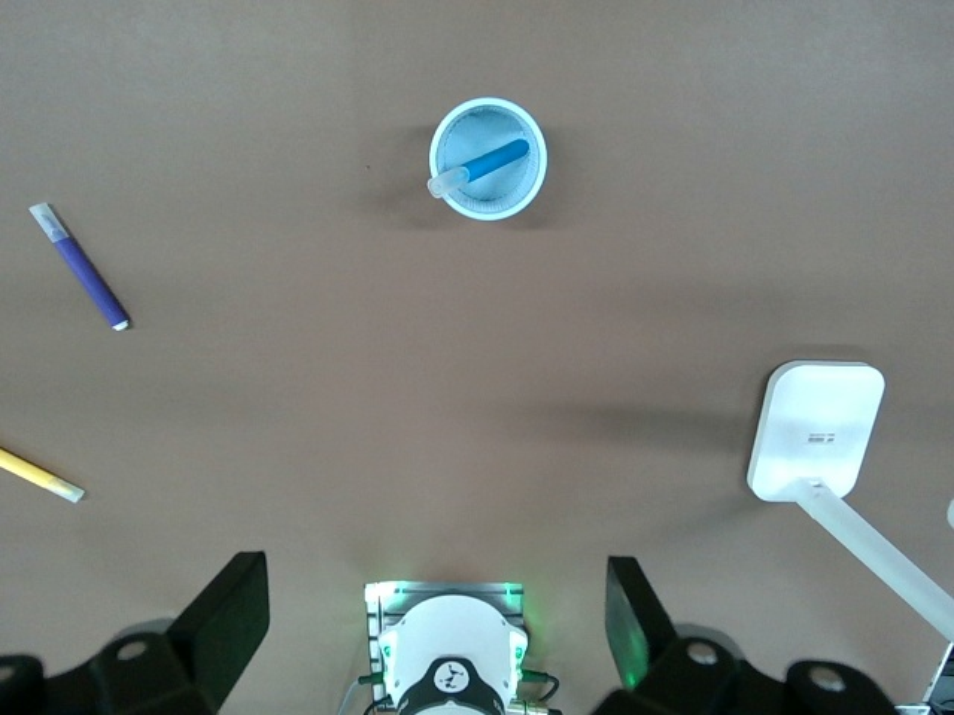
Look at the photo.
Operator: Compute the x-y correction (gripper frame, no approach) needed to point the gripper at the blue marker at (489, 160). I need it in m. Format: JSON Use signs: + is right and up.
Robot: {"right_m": 0.022, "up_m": 0.188}
